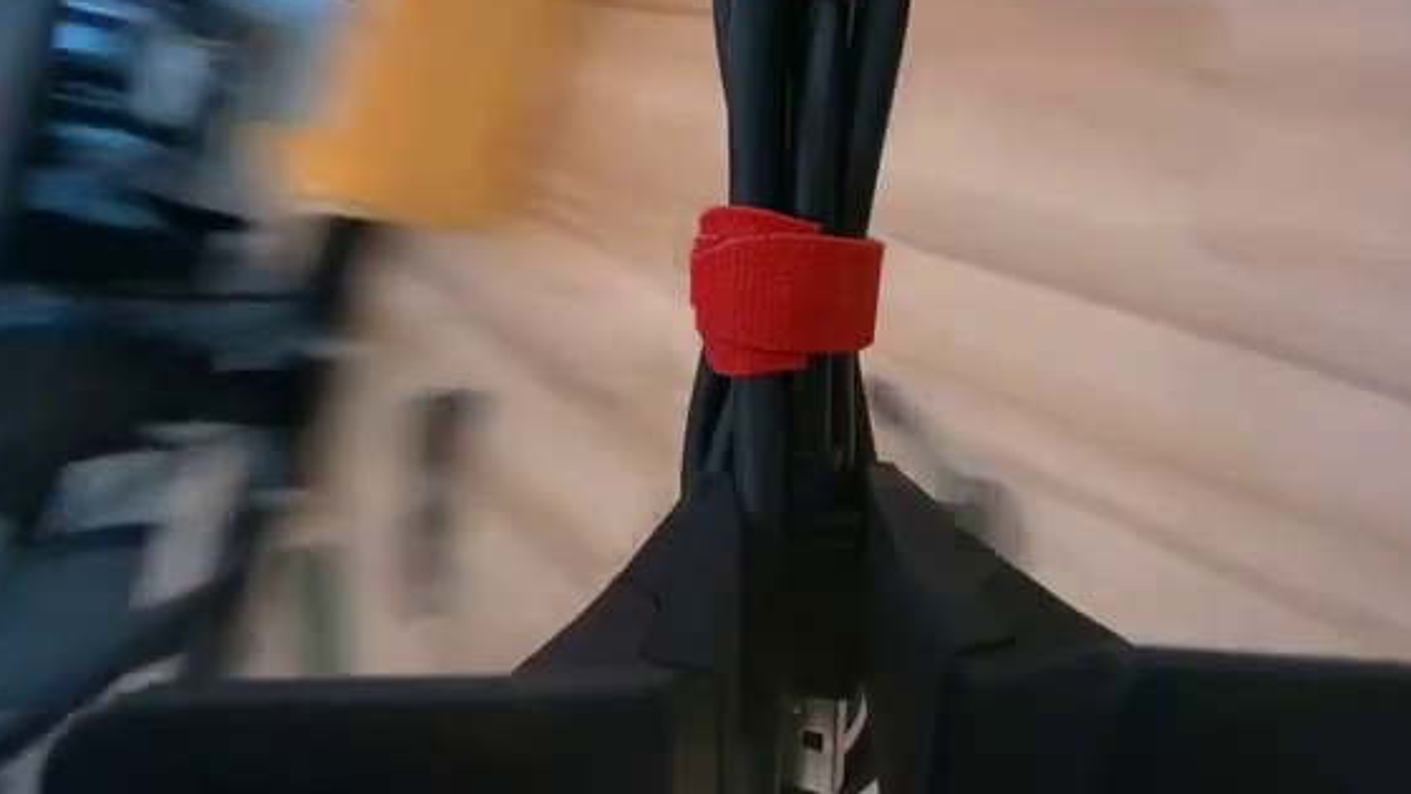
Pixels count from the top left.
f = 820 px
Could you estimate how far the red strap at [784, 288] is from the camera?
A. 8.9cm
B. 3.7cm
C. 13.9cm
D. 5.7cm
A.
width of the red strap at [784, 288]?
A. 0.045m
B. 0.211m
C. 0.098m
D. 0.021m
D.
